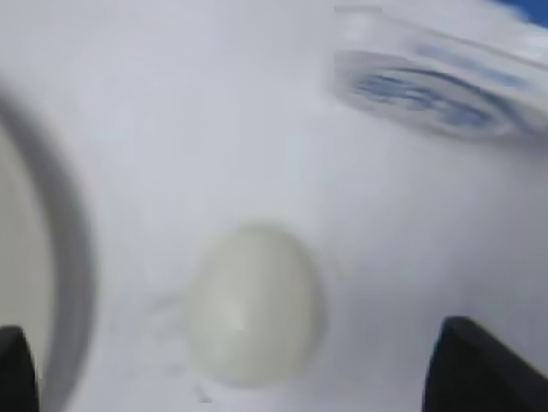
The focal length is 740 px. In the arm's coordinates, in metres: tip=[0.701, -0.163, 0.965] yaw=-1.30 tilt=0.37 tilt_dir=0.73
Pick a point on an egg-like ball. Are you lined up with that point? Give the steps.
Egg-like ball: at (255, 304)
Where the gripper would land: (301, 248)
Gap right in the image ≈ -0.018 m
Gap up in the image ≈ -0.024 m
Image right, in the arm's axes = (cos(yaw), sin(yaw)) = (cos(-1.30), sin(-1.30)) = (0.267, -0.964)
Image up, in the arm's axes = (-sin(yaw), cos(yaw)) = (0.964, 0.267)
Move = gap right × image right + gap up × image up = -0.018 × (0.267, -0.964) + (-0.024) × (0.964, 0.267) = (-0.028, 0.011) m
Target = tip + move = (0.701, -0.163) + (-0.028, 0.011) = (0.673, -0.152) m
Length of the move = √((-0.028)² + 0.011²) = 0.030 m
Lined up (within 0.02 m)? 0.030 ≥ 0.02, so no
